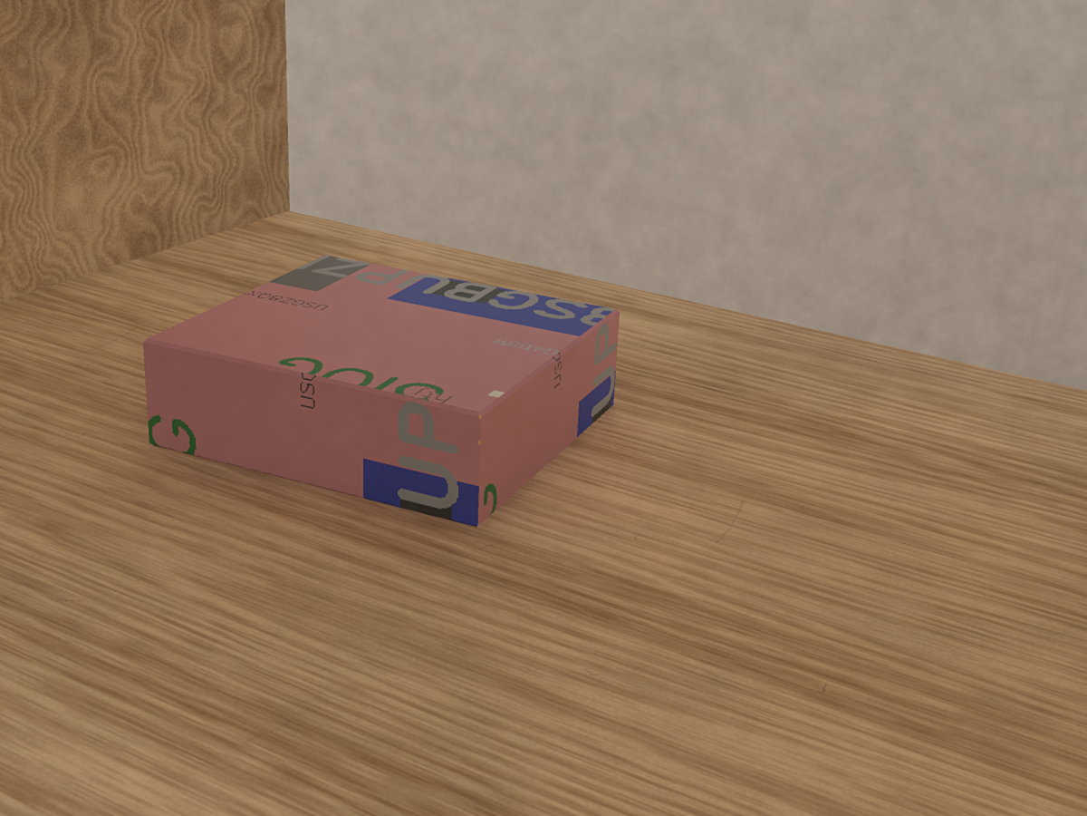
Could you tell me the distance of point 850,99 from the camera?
2.99m

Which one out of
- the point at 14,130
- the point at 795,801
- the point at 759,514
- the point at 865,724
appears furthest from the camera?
the point at 14,130

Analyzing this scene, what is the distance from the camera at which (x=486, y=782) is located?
0.800 ft

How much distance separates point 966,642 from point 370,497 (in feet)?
0.43

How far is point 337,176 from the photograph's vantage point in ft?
10.11

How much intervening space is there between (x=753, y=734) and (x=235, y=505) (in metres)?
0.13

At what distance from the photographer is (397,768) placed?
246 millimetres

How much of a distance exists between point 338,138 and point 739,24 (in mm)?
831

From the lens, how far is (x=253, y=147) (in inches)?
20.64

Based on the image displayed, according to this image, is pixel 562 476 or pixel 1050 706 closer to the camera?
pixel 1050 706

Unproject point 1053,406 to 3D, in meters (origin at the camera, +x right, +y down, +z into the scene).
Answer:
(0.137, 0.000, 0.405)

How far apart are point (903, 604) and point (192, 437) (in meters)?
0.16

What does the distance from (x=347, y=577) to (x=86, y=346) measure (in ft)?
0.49

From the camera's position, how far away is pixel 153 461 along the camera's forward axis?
34.9cm

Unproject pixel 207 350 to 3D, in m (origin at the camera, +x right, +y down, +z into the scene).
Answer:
(-0.076, -0.013, 0.341)

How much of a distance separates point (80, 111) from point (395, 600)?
23.1 cm

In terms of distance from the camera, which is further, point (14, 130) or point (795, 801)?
point (14, 130)

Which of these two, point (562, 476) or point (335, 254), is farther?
point (335, 254)

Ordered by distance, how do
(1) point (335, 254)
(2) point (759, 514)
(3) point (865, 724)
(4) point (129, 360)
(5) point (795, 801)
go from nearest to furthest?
1. (5) point (795, 801)
2. (3) point (865, 724)
3. (2) point (759, 514)
4. (4) point (129, 360)
5. (1) point (335, 254)

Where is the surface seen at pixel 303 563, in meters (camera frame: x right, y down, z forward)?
(-0.049, 0.032, 0.308)

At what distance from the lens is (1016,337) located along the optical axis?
317.8 centimetres

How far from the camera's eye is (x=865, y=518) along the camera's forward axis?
338 mm

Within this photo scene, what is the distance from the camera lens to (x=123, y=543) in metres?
0.31
